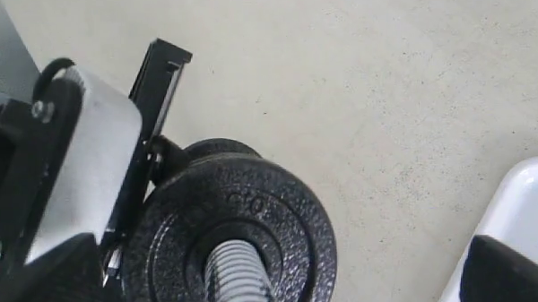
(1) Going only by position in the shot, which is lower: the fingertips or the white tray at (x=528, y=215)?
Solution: the fingertips
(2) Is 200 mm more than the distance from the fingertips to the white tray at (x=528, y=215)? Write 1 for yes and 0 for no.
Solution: 0
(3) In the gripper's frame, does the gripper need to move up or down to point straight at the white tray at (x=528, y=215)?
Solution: down
